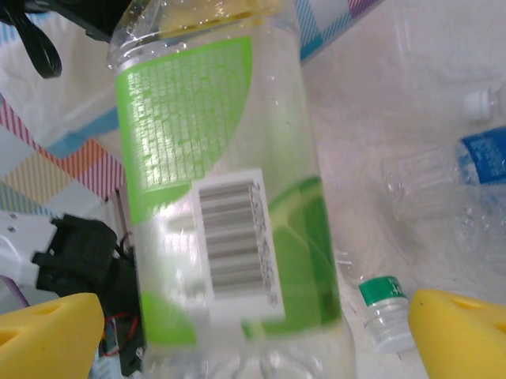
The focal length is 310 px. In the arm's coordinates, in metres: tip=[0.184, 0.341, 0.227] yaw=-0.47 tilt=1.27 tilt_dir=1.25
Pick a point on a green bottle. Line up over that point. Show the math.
Green bottle: at (229, 198)
Where the gripper would land: (254, 307)
Error right in the picture ≈ 0.012 m (as if seen from straight overhead; perspective puts the point's pixel left of the landing spot)
Error up in the picture ≈ 0.009 m
Picture right, in the arm's axes = (cos(yaw), sin(yaw)) = (cos(-0.47), sin(-0.47)) = (0.892, -0.453)
Picture up, in the arm's axes = (-sin(yaw), cos(yaw)) = (0.453, 0.892)
Move = error right × picture right + error up × picture up = 0.012 × (0.892, -0.453) + 0.009 × (0.453, 0.892) = (0.015, 0.003) m
New position = tip + move = (0.184, 0.341) + (0.015, 0.003) = (0.199, 0.344) m
Length of the move = √(0.015² + 0.003²) = 0.015 m
Lined up before the move (within 0.02 m)? 0.015 < 0.02, so yes
